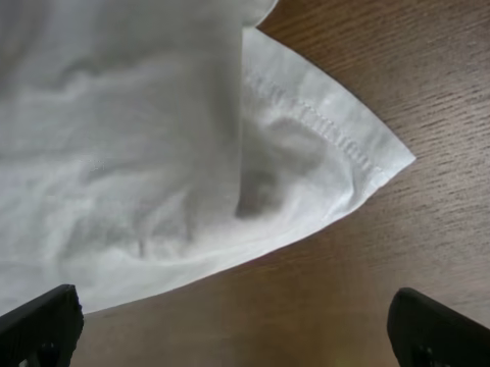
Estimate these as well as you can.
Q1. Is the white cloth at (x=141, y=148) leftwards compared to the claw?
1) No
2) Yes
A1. 2) Yes

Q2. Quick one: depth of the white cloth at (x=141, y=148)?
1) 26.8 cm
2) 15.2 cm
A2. 2) 15.2 cm

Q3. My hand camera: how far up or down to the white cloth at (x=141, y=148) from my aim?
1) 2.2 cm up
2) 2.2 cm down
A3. 1) 2.2 cm up

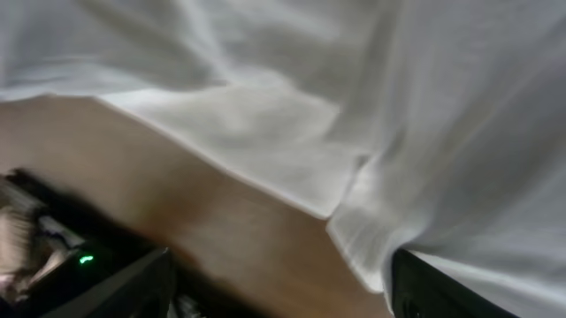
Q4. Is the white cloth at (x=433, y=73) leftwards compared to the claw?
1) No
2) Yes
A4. 1) No

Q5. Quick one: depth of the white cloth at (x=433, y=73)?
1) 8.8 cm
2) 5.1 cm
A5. 1) 8.8 cm

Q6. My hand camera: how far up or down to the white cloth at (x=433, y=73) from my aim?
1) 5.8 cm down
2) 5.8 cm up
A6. 2) 5.8 cm up

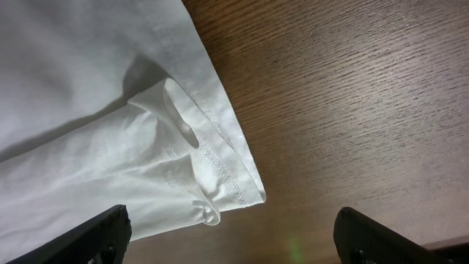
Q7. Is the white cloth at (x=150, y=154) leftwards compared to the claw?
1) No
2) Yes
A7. 2) Yes

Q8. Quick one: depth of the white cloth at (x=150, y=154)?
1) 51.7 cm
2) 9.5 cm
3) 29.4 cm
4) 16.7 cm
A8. 4) 16.7 cm

